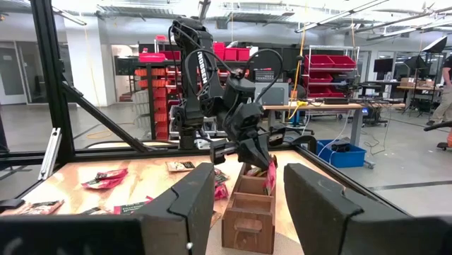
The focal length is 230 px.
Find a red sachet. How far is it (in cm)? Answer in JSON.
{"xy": [96, 184], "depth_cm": 53.8}
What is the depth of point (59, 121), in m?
0.657
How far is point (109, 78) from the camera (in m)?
4.858
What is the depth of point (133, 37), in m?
4.812
